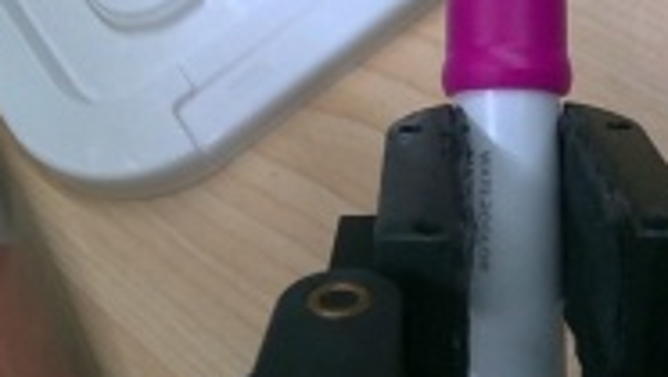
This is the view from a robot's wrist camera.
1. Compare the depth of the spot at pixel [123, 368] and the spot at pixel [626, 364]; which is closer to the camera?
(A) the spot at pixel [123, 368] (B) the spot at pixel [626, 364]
B
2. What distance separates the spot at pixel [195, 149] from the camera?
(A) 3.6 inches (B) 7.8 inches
B
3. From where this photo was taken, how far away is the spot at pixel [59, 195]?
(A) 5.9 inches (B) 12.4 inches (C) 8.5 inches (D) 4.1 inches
C
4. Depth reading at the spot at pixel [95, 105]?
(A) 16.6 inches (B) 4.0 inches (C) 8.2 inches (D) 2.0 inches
C
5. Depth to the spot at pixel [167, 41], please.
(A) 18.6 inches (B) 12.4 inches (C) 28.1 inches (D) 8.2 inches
D
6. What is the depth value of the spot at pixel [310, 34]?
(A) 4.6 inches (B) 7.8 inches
B
